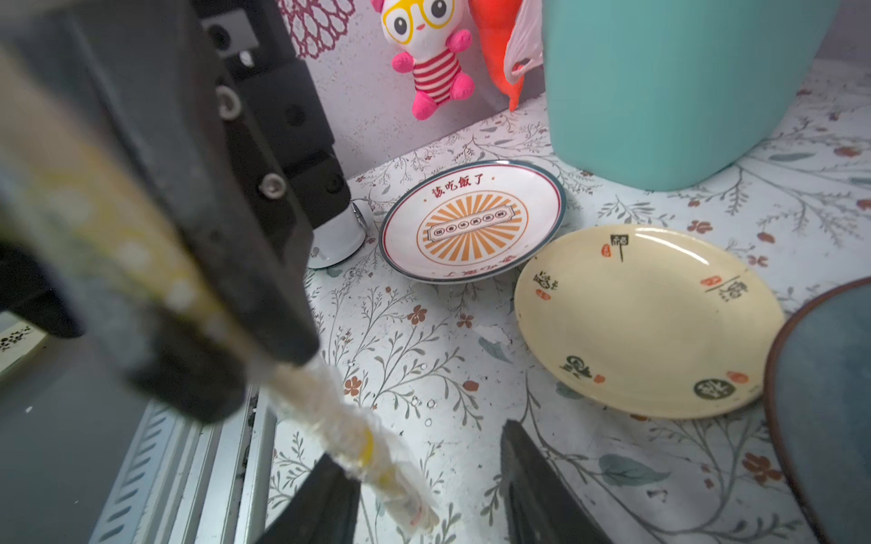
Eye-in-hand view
With respect to the fingertips, the cream plate at (x=651, y=320) shows up on the right side of the frame.
The correct sideways move for the gripper to line up with the white patterned plate at (x=476, y=220) is to the right.
Sliding the white patterned plate at (x=476, y=220) over to the cream plate at (x=651, y=320) would move it in the image in this vertical direction: down.
Pushing the white patterned plate at (x=476, y=220) to the cream plate at (x=651, y=320) moves it, in depth from the camera, closer
